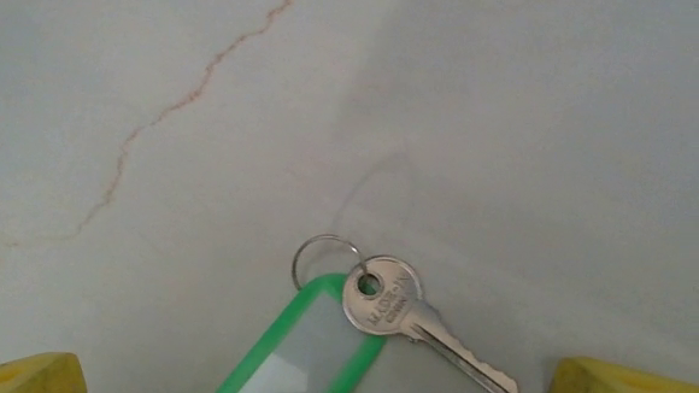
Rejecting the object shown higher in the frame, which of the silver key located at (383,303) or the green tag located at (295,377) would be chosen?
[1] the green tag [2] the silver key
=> [1] the green tag
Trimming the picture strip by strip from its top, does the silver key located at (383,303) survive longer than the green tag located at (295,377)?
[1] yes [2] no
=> [2] no
